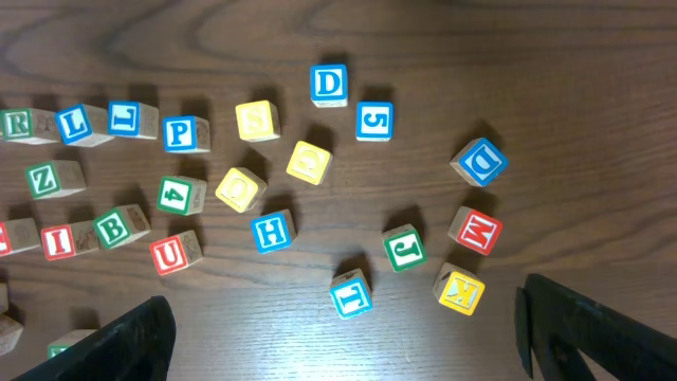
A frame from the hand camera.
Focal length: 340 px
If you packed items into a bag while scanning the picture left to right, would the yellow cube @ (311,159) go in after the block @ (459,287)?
no
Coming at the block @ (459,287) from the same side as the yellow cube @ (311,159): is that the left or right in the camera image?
left
